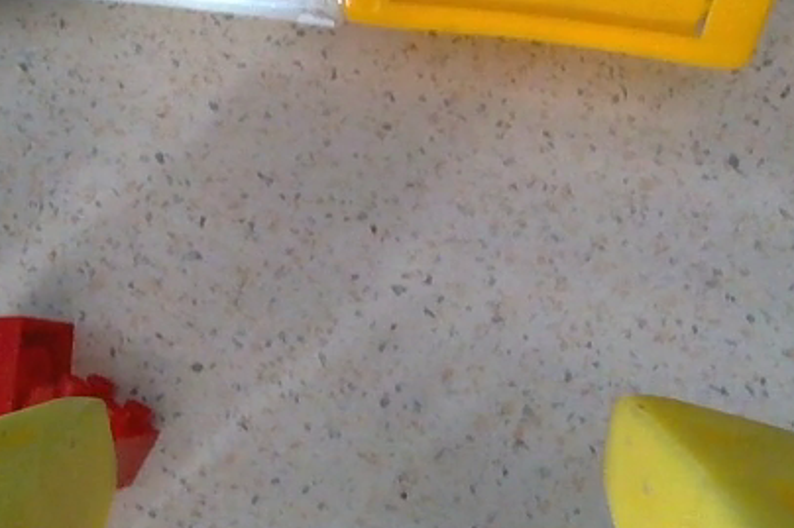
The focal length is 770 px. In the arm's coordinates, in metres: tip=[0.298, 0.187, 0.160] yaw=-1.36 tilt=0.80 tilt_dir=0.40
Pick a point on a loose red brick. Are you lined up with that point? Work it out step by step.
Loose red brick: pixel (20, 371)
Going straight down, the gripper lands at: (451, 421)
Error right in the image ≈ -0.128 m
Error up in the image ≈ 0.015 m
Image right, in the arm's axes = (cos(yaw), sin(yaw)) = (cos(-1.36), sin(-1.36)) = (0.209, -0.978)
Image up, in the arm's axes = (-sin(yaw), cos(yaw)) = (0.978, 0.209)
Move = error right * image right + error up * image up = -0.128 * (0.209, -0.978) + 0.015 * (0.978, 0.209) = (-0.012, 0.128) m
New position = tip + move = (0.298, 0.187) + (-0.012, 0.128) = (0.286, 0.315) m
Length of the move = sqrt((-0.012)^2 + 0.128^2) = 0.129 m
Lined up (within 0.02 m)? 0.129 >= 0.02, so no
